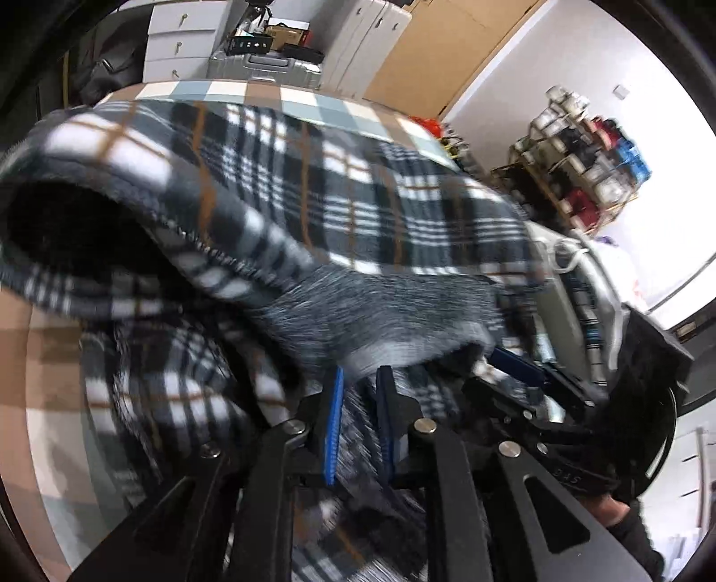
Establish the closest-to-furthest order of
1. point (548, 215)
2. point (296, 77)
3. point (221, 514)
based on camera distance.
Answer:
point (221, 514), point (296, 77), point (548, 215)

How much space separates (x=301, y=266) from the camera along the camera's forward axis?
14.9 cm

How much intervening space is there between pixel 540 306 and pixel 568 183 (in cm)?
131.9

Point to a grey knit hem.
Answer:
(394,314)

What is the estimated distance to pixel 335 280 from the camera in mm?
161

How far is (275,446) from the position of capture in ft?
0.221

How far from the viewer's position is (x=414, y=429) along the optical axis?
0.077 meters

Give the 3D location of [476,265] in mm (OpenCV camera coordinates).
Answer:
(116, -40, 255)

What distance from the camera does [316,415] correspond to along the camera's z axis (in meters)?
0.085

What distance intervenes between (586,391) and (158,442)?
309 mm

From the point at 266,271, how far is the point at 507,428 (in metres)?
0.187

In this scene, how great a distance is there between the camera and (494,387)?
0.588ft

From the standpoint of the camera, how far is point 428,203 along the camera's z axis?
0.825ft

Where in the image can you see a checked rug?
[27, 367]

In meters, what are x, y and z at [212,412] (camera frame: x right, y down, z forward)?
(-0.084, 0.061, 0.131)

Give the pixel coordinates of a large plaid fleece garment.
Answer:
(340, 197)

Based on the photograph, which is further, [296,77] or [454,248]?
[296,77]

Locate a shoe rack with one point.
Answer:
(591, 179)

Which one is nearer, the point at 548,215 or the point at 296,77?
the point at 296,77

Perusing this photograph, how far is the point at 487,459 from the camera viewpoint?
0.066 meters

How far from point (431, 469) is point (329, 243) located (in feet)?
0.497

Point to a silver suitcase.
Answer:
(264,67)
